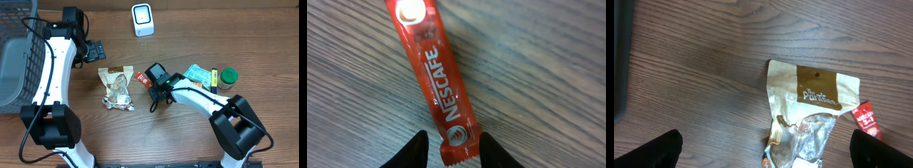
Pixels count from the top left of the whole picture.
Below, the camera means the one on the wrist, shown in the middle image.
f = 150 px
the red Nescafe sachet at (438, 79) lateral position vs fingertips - left: 1 cm
